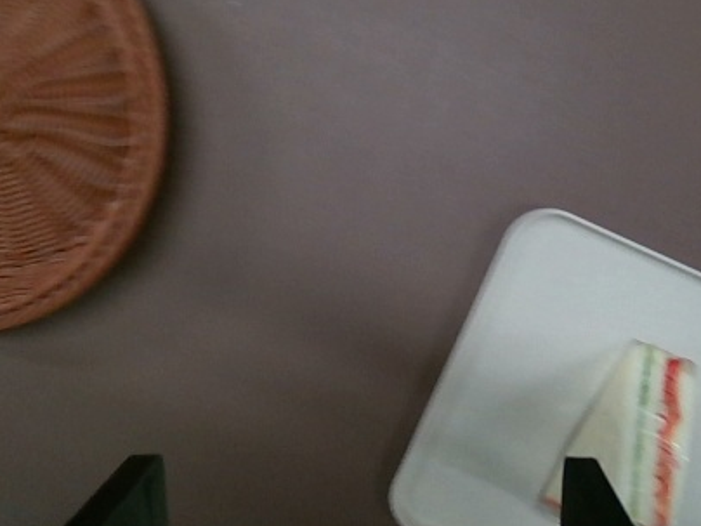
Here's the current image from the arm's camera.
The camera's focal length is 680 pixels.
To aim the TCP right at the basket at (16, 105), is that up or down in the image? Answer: up
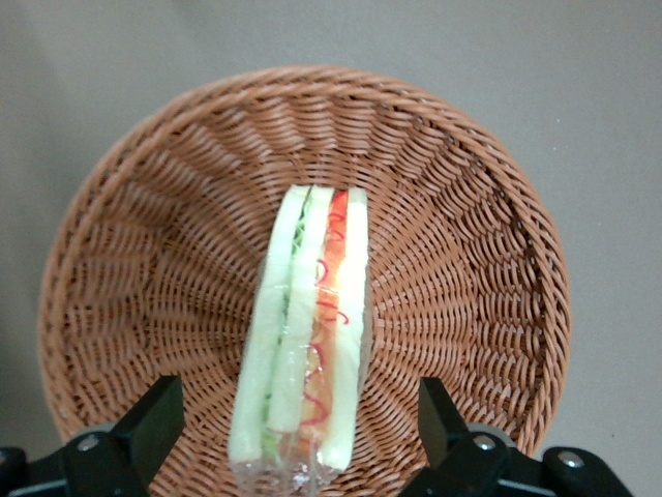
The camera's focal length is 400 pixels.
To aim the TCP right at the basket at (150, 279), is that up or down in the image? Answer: up
